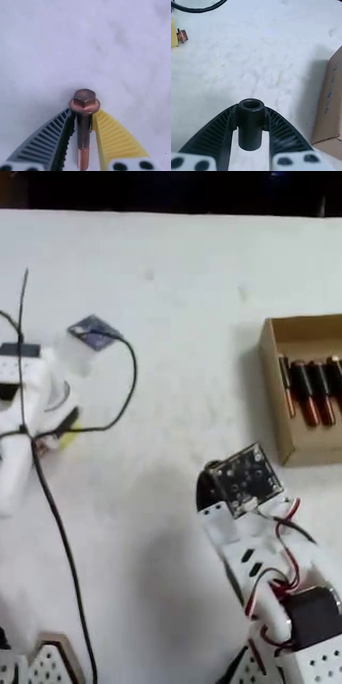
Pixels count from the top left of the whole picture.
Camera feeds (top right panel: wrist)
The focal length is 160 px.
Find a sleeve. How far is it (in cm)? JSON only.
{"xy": [250, 124], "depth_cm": 12.0}
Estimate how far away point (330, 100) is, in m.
0.193
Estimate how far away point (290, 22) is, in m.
0.309
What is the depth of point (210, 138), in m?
0.093
